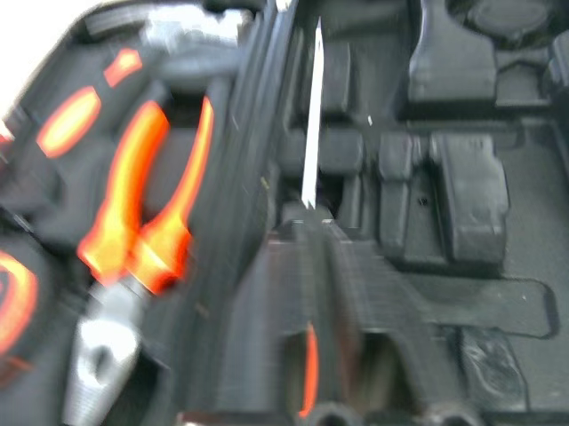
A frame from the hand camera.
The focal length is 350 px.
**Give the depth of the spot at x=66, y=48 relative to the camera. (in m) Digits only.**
0.198

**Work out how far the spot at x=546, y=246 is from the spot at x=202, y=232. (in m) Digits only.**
0.113

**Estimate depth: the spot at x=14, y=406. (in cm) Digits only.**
10.9

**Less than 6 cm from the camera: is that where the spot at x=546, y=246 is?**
No.

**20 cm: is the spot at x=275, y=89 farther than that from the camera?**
No.

